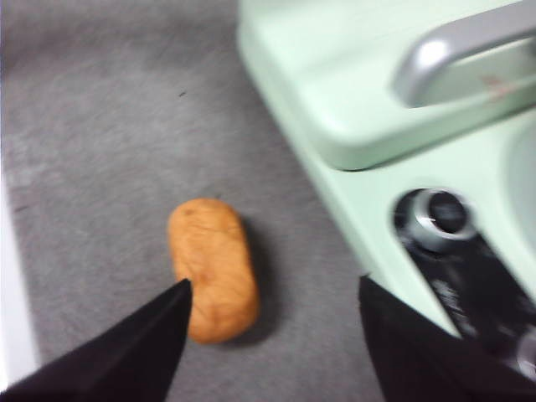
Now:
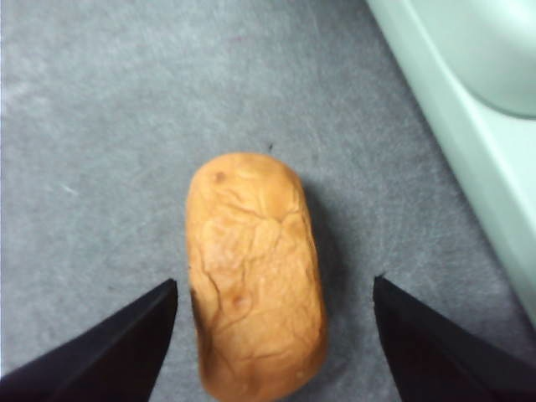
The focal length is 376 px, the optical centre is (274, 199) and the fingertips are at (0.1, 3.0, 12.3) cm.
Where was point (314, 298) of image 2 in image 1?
[248, 273]
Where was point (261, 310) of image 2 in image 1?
[218, 280]
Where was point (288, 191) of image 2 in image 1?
[230, 216]
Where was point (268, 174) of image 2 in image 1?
[218, 208]
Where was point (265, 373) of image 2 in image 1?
[223, 315]
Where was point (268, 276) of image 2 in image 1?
[221, 262]
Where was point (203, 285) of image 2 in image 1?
[184, 269]
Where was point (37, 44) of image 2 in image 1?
[50, 137]
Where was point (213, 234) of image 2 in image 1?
[188, 242]
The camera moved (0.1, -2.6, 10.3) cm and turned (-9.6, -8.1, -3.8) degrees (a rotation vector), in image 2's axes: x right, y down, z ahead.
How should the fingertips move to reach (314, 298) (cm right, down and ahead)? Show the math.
Match in image 1: (248, 273)
Lens distortion: small
Corrected for the turn = (248, 273) rotated by (9.6, 8.1, 3.8) degrees = (299, 209)
Shift in y = 209 - 298 = -89 px
Pixels from centre = 209 - 199 = 10 px
Depth = (focal length * move down - pixels from centre * move ahead) / shift = (376 * (-2.6) - 10 * 10.3) / (-89) = (-977.6 - 103) / (-89) = -1080.6 / (-89) = 12.1 cm
Right of the camera = (x - centre x) * depth / focal length = (314 - 274) * 12.1 / 376 = 1.3 cm
Down from the camera = (y - centre y) * depth / focal length = (298 - 199) * 12.1 / 376 = 3.2 cm
From the fingertips = (right, down, depth) - fingertips = (1.3, 3.2, 12.1) - (0.1, 3.0, 12.3) = (1.2, 0.2, -0.2) cm
Is that point where the fingertips would close? yes
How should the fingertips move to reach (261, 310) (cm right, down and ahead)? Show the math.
Match in image 1: (218, 280)
Lens distortion: small
Corrected for the turn = (218, 280) rotated by (9.6, 8.1, 3.8) degrees = (269, 213)
Shift in y = 213 - 310 = -97 px
Pixels from centre = 213 - 199 = 14 px
Depth = (focal length * move down - pixels from centre * move ahead) / shift = (376 * (-2.6) - 14 * 10.3) / (-97) = (-977.6 - 144.2) / (-97) = -1121.8 / (-97) = 11.6 cm
Right of the camera = (x - centre x) * depth / focal length = (261 - 274) * 11.6 / 376 = -0.4 cm
Down from the camera = (y - centre y) * depth / focal length = (310 - 199) * 11.6 / 376 = 3.4 cm
From the fingertips = (right, down, depth) - fingertips = (-0.4, 3.4, 11.6) - (0.1, 3.0, 12.3) = (-0.5, 0.4, -0.7) cm
Is that point where the fingertips would close? yes
